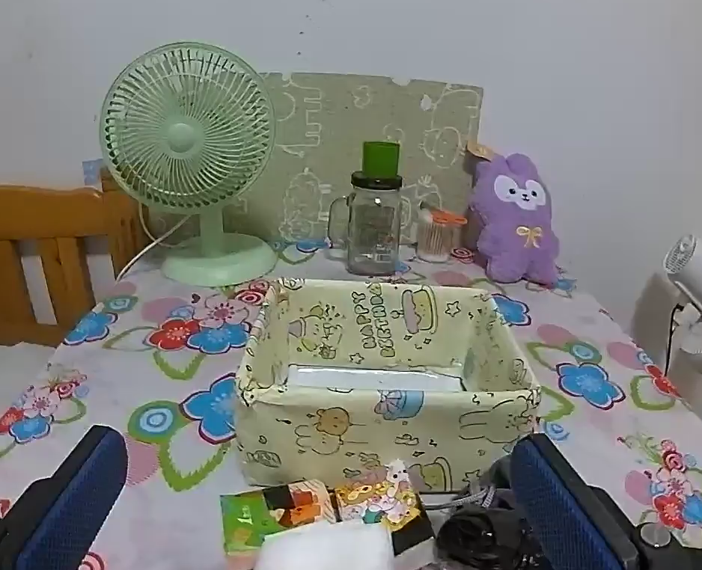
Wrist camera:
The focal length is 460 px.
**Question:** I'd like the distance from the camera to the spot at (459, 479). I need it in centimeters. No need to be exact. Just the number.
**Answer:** 30

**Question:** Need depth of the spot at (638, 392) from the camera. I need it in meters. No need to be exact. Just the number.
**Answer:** 0.44

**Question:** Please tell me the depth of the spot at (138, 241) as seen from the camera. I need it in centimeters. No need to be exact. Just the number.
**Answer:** 73

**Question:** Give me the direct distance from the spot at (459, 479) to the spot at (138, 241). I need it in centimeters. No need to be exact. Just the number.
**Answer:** 65

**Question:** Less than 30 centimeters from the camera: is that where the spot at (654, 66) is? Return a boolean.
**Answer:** False

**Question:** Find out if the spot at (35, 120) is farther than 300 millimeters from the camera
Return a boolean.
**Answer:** True

